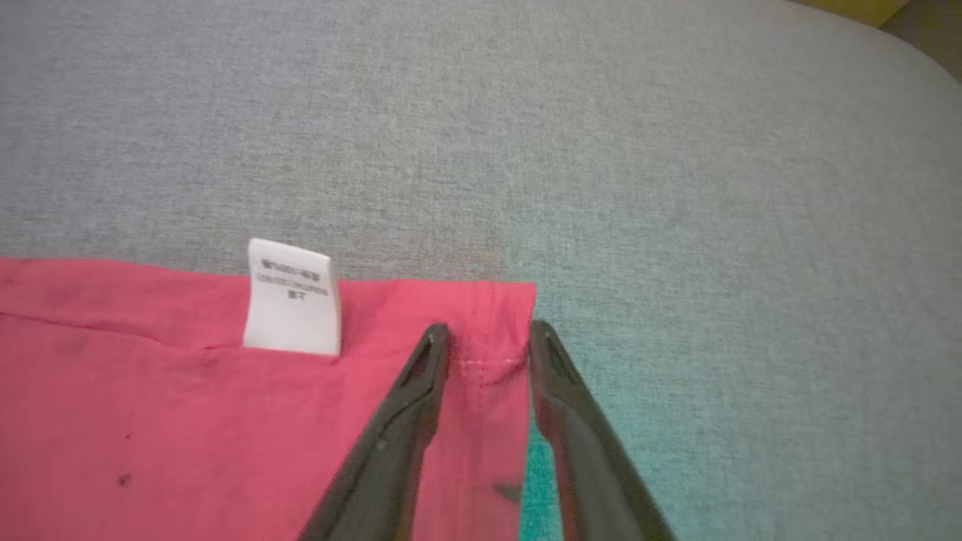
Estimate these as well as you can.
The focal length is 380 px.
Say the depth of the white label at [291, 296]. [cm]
Approximately 10.2 cm.
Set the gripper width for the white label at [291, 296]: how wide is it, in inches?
Approximately 1.0 in.
